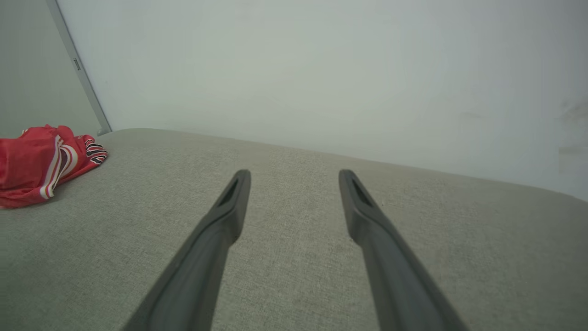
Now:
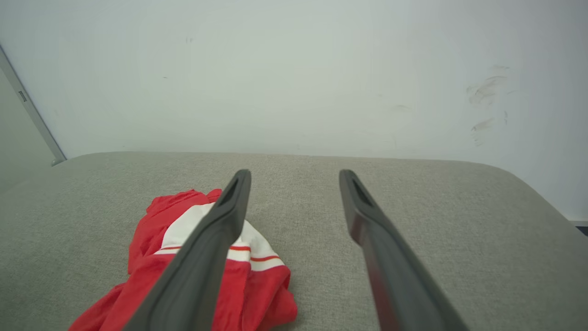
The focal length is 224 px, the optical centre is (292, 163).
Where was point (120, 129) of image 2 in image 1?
[164, 106]
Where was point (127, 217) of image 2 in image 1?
[165, 203]
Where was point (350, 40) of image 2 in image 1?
[427, 31]
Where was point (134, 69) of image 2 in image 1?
[185, 46]
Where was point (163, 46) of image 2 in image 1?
[217, 24]
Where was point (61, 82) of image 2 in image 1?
[114, 53]
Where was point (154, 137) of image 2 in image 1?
[196, 118]
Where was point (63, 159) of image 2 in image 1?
[109, 130]
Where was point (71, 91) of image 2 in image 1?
[122, 63]
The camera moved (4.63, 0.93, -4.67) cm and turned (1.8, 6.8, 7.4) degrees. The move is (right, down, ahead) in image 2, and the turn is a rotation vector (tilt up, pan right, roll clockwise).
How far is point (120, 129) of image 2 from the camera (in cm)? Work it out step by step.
Same point in image 1: (164, 106)
Lens distortion: small
Corrected for the turn = (164, 106) rotated by (-1.8, -6.8, -7.4) degrees = (121, 129)
Shift in x = 121 − 120 = 1 px, too small to triangulate
Depth ≈ 75.7 cm
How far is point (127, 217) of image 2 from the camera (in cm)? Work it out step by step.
Same point in image 1: (165, 203)
Lens distortion: small
Corrected for the turn = (165, 203) rotated by (-1.8, -6.8, -7.4) degrees = (134, 233)
Shift in y = 233 − 217 = 16 px
Pixels from centre = 233 − 163 = 70 px
Depth = (focal length × move down − pixels from centre × move ahead) ÷ shift = (224 × 0.93 − 70 × (-4.67)) ÷ 16 = (208.32 − (-326.9)) ÷ 16 = 535.22 ÷ 16 = 33.5 cm
